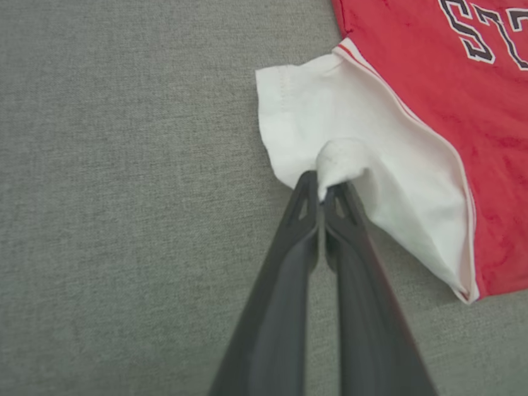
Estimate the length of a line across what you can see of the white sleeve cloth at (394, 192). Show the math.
True size: about 14.9 cm
Opposite edges: (272, 67), (474, 274)
Apparent size = sqrt((474 - 272)^2 + (274 - 67)^2) = 289 px
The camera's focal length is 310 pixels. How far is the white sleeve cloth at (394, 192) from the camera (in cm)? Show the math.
Distance = focal length * true size / apparent size = 310 * 14.9 / 289 = 16.0 cm
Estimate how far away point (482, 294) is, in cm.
15.2
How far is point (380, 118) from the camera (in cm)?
17.0
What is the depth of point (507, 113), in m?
0.194
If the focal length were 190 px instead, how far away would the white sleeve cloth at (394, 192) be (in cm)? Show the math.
Distance = focal length * true size / apparent size = 190 * 14.9 / 289 = 9.8 cm
